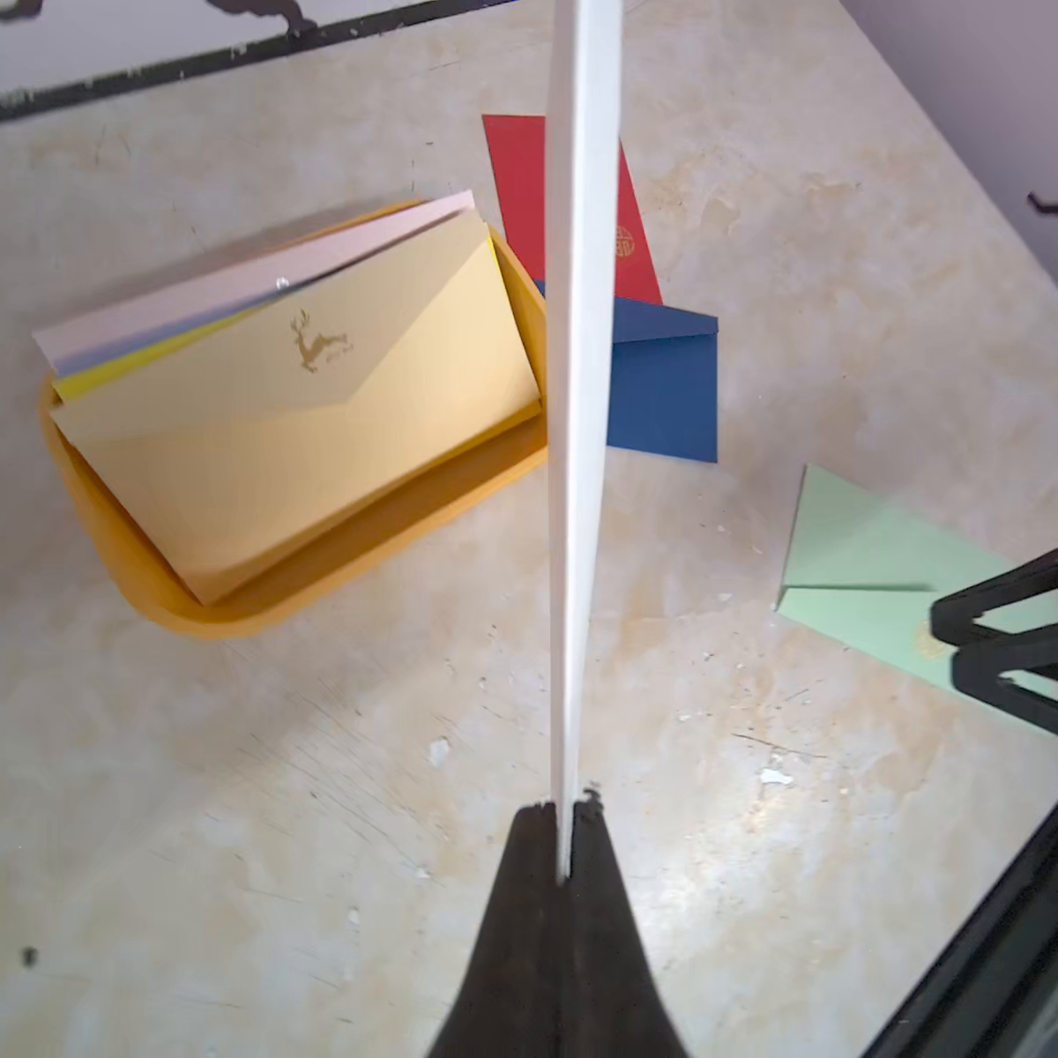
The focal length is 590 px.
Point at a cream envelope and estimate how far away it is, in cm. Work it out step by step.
Position in the image: (264, 431)
Edge pixels: (126, 508), (513, 320)
Size in the image = sqrt((513 - 126)^2 + (508 - 320)^2) = 430 px
Real size: about 21.5 cm
Depth = focal length * real size / size in the image = 590 * 21.5 / 430 = 29.5 cm
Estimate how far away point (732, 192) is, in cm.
49.2
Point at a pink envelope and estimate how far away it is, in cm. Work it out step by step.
Position in the image: (128, 324)
Edge pixels: (45, 356), (473, 204)
Size in the image = sqrt((473 - 45)^2 + (356 - 204)^2) = 454 px
Real size: about 21.5 cm
Depth = focal length * real size / size in the image = 590 * 21.5 / 454 = 27.9 cm
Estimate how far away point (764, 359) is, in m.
0.452
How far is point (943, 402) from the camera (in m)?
0.482
